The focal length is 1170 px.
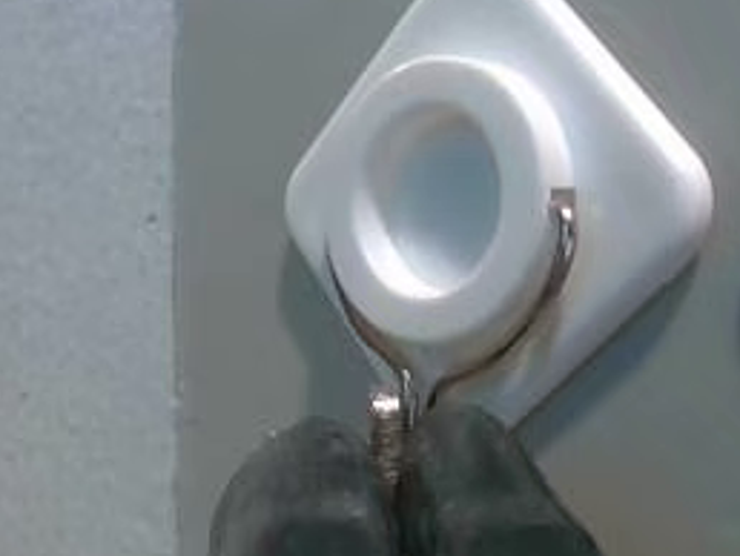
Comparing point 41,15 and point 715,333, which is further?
point 41,15

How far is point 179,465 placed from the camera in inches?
6.76

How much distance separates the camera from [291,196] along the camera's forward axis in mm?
147

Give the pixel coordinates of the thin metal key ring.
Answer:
[385,419]

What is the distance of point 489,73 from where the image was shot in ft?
0.40

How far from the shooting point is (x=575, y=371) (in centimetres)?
11.9

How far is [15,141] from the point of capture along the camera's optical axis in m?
0.21

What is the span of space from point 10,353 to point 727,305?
0.14 metres

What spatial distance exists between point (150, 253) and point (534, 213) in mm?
78

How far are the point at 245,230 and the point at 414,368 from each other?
0.04m

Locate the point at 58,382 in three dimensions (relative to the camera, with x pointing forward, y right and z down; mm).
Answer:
(196, -53, 18)

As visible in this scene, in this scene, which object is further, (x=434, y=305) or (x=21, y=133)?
(x=21, y=133)

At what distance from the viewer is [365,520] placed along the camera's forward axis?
74 millimetres

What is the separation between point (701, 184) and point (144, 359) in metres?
0.10

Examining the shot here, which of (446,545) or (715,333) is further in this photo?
(715,333)

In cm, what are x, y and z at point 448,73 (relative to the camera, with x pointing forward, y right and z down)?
(12.5, 0.8, -2.1)

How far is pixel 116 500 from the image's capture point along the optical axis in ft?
0.60

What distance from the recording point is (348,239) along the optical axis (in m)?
0.14
